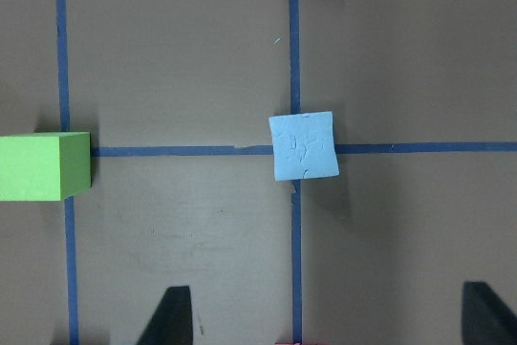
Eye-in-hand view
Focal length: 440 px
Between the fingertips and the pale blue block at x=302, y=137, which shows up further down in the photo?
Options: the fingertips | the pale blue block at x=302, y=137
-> the fingertips
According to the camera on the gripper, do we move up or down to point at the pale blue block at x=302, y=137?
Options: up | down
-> up
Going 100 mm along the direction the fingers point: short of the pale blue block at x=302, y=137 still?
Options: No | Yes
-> Yes
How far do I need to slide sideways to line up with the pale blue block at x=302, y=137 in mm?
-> left by 2 mm
